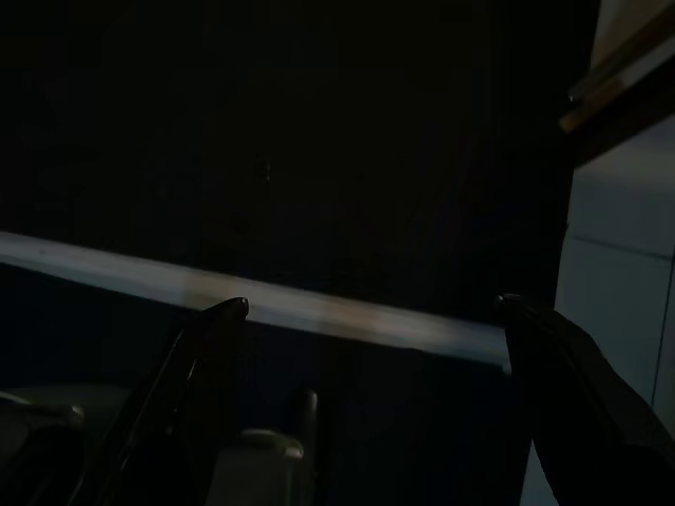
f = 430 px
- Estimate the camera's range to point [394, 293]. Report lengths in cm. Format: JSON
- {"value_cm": 64.7}
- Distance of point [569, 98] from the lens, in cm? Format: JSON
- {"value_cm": 70.9}
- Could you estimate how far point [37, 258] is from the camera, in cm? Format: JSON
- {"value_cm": 69.7}
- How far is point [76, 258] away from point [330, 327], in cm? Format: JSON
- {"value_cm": 42.9}
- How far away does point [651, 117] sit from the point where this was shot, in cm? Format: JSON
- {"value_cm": 52.0}
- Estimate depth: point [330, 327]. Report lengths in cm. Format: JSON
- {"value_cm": 63.9}
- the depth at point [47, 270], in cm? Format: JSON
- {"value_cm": 69.0}
